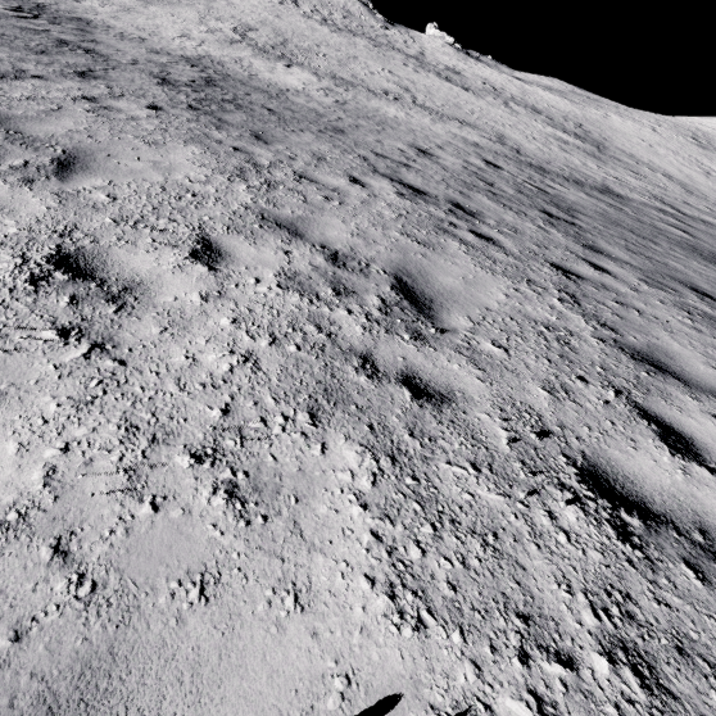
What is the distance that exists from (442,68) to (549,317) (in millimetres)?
38214

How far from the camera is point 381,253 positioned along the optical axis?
464 centimetres

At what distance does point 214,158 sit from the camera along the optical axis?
6.00 metres

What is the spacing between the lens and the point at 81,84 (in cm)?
771

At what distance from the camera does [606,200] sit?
1389cm

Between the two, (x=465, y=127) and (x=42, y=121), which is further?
(x=465, y=127)

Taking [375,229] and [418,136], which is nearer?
[375,229]

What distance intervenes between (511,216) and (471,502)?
7.11m

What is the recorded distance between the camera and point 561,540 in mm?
2181

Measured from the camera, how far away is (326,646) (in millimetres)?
1565

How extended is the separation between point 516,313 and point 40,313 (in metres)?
4.01

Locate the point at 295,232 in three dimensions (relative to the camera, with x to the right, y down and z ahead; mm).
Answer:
(-687, -1383, 4524)

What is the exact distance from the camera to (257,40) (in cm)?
2412

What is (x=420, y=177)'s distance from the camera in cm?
873

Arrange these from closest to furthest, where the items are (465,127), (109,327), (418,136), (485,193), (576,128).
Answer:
(109,327), (485,193), (418,136), (465,127), (576,128)

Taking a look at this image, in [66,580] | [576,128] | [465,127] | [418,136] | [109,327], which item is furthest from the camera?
[576,128]

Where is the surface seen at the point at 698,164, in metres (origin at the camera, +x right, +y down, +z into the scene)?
(27.53, -15.62, 33.39)

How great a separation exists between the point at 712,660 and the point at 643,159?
3533 cm

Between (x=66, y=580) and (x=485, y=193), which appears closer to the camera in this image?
(x=66, y=580)

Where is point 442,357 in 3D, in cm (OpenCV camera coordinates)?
(67, -1, 328)

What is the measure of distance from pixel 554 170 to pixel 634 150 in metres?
19.5

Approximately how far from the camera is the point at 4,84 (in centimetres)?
646

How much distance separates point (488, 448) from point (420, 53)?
4653 centimetres
